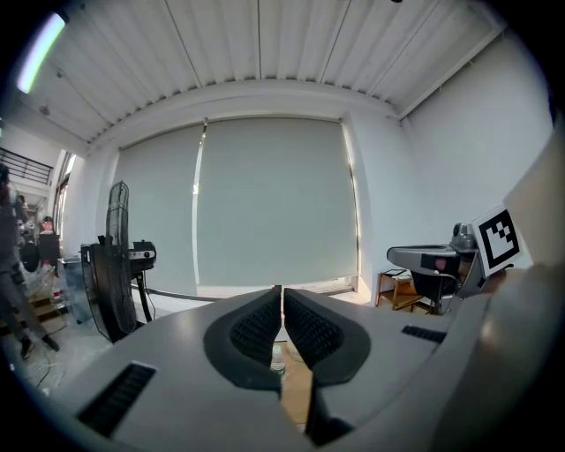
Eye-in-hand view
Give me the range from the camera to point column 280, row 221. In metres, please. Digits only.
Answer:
1.42
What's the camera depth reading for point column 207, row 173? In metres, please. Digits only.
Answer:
1.39
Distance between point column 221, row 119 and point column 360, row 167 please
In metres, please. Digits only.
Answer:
1.89
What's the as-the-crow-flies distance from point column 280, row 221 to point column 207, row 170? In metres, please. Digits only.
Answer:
1.04
